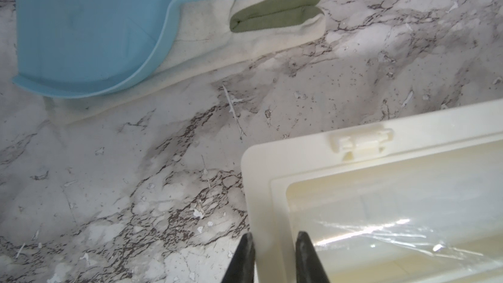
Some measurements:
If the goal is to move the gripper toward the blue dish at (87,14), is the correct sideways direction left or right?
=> left
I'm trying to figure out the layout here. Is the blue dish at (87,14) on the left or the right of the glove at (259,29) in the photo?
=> left
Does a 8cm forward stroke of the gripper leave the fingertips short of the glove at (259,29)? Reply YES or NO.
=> YES
